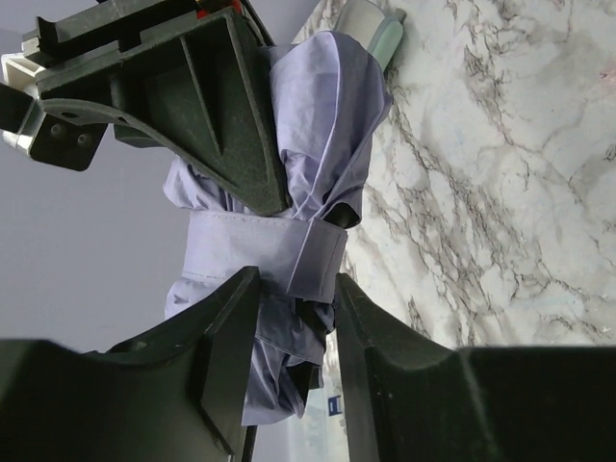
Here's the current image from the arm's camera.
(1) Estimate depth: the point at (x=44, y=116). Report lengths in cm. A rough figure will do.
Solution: 20 cm.
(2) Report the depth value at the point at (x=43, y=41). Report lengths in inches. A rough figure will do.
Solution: 6 in.
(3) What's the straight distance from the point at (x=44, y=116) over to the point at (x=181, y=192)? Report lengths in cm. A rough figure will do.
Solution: 11 cm.
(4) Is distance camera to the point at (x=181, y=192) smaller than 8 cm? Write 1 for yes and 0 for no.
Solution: 0
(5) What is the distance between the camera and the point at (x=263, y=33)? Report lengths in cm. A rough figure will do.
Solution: 18 cm.
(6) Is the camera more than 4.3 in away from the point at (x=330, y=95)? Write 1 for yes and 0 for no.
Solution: 1
